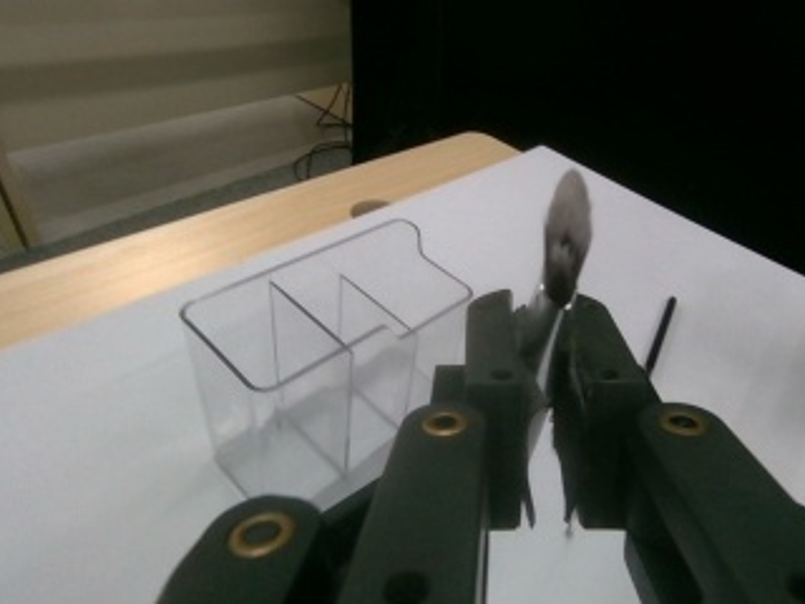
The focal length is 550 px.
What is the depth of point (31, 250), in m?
1.316
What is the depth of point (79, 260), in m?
0.403
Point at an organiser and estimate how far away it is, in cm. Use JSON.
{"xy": [323, 338], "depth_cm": 23.8}
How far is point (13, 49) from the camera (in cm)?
109.4
